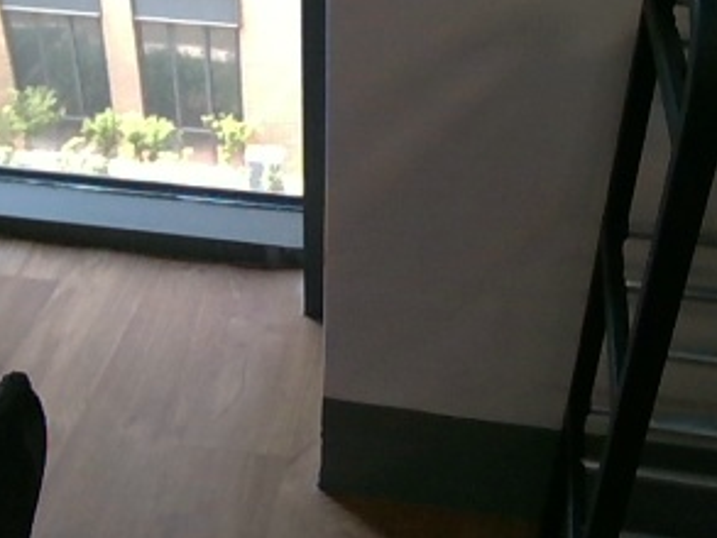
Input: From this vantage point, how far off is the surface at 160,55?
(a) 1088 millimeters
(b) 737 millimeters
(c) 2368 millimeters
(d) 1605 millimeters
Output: (a) 1088 millimeters
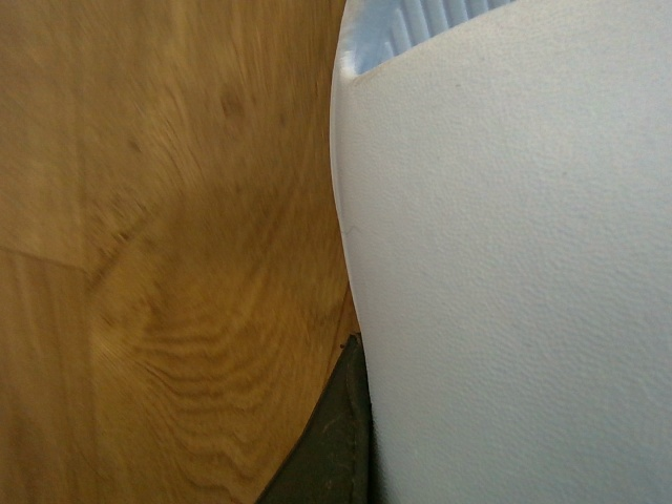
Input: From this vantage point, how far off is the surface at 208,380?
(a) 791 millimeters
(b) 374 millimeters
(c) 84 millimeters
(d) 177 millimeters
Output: (d) 177 millimeters
